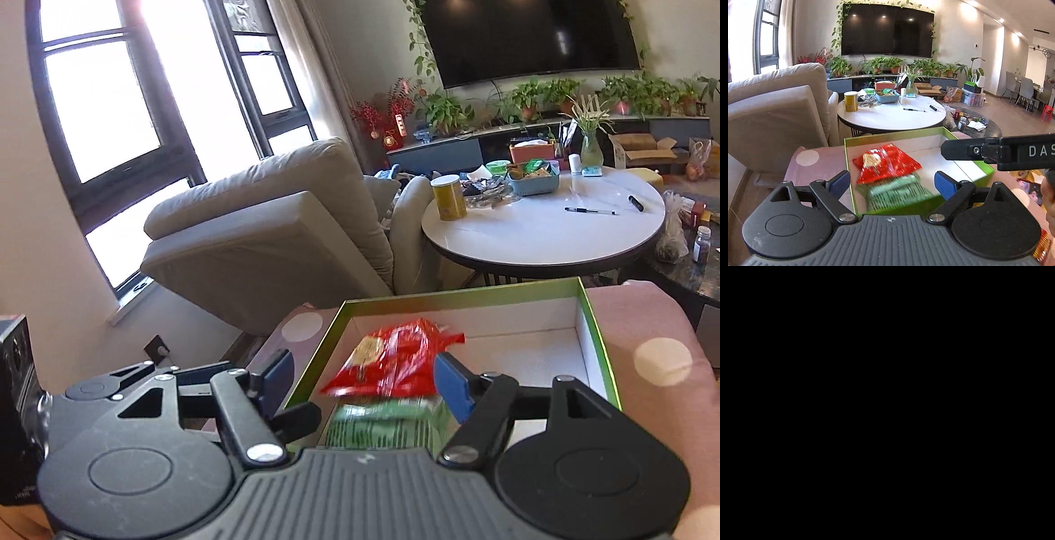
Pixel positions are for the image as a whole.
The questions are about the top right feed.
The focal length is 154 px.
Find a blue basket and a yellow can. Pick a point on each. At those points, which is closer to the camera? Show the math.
Blue basket: at (888, 98), depth ≈ 105.7 cm
Yellow can: at (851, 101), depth ≈ 90.1 cm
Comparison: 90.1 < 105.7
Closer to the camera: yellow can
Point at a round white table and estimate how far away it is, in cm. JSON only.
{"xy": [891, 121], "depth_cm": 83.0}
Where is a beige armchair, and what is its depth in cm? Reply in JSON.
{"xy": [779, 114], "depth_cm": 37.2}
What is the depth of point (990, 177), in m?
0.26
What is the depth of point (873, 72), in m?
2.23
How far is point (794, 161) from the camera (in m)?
0.35
